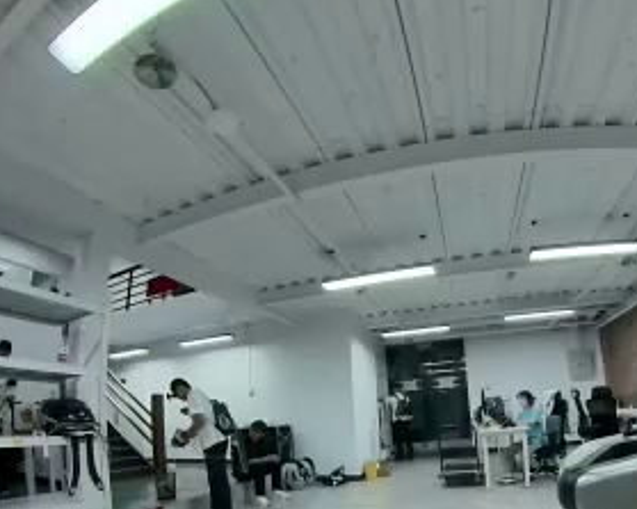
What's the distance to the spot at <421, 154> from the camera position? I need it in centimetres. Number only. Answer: 244.6
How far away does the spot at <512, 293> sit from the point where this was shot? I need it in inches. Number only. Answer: 188.4
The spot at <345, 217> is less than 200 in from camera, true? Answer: Yes
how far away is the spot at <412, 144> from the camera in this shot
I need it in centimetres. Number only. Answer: 250.3
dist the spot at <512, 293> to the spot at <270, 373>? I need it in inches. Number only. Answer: 158.6
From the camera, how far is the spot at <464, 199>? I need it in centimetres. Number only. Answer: 306.6
